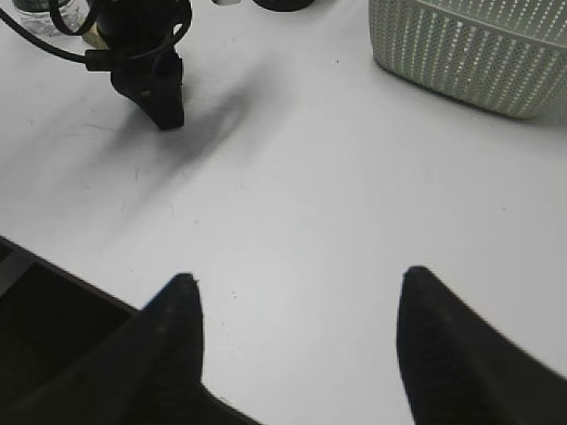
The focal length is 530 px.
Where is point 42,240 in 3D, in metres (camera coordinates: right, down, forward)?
(-0.174, 0.020, 0.398)

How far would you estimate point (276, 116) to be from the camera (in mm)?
474

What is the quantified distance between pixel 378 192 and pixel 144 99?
0.201 m

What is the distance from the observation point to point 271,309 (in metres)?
0.364

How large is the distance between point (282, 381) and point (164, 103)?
0.240 m

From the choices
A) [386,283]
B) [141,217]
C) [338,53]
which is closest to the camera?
[386,283]

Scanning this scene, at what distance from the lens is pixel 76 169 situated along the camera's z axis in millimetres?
436

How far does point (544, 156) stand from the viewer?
1.467ft

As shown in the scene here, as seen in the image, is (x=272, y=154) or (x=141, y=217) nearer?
(x=141, y=217)

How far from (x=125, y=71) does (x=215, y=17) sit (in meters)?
0.184

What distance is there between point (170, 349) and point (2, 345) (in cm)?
115.7

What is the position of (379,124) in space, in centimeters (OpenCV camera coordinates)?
(8.6, -7.9, 46.9)

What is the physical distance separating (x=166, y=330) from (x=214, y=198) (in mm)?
330

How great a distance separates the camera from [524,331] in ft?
1.162

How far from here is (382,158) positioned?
0.445m

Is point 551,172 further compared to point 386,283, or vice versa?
point 551,172

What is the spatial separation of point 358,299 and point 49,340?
0.917 metres

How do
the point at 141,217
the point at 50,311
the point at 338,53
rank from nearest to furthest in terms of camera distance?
the point at 141,217, the point at 338,53, the point at 50,311

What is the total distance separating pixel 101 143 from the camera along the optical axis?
45.3cm

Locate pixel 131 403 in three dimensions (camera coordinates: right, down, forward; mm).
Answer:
(-21, 26, 76)

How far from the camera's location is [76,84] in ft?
1.623

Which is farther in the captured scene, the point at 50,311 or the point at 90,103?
the point at 50,311

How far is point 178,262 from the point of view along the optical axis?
0.386 m
